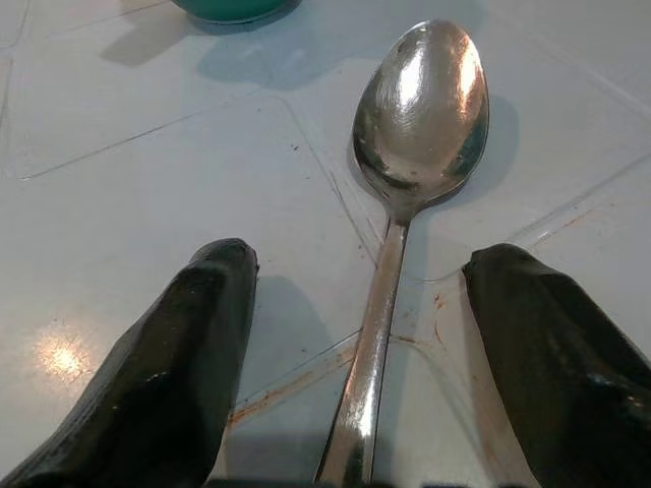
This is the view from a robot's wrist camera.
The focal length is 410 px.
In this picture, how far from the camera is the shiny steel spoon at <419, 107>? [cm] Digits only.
12
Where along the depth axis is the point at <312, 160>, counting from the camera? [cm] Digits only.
13
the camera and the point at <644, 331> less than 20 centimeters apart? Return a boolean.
true
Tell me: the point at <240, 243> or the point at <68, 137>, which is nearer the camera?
point at <240, 243>
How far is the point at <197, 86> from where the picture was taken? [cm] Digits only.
17
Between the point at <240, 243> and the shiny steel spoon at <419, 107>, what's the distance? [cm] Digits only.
6
